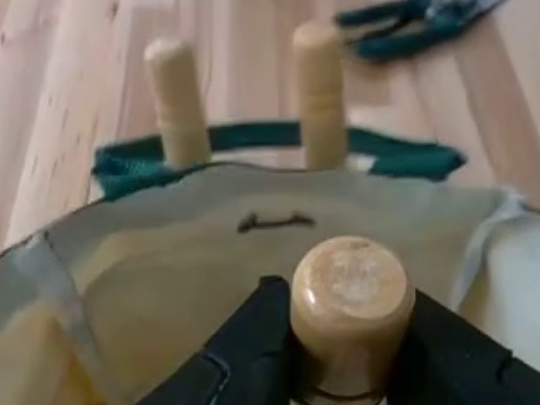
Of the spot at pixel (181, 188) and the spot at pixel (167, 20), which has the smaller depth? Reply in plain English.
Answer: The closer one is the spot at pixel (181, 188).
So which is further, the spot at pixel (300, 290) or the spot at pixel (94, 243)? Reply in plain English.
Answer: Probably the spot at pixel (94, 243).
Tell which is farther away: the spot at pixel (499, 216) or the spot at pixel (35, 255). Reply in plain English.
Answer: The spot at pixel (499, 216) is the more distant one.
